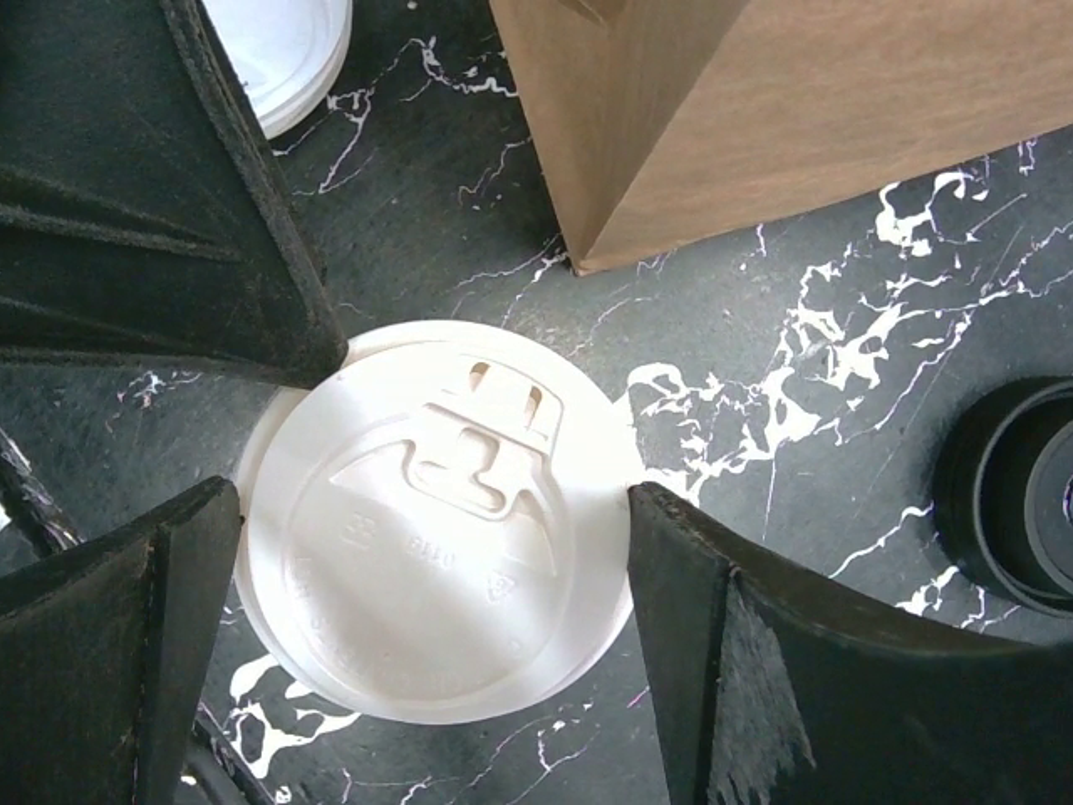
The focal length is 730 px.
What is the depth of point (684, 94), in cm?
10.5
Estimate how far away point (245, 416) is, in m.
0.264
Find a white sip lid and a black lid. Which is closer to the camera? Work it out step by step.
White sip lid: pixel (438, 477), depth ~ 14.6 cm
Black lid: pixel (1055, 473), depth ~ 24.9 cm
Compare the depths: 14.6 < 24.9
Closer to the camera: white sip lid
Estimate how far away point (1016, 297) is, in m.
0.277
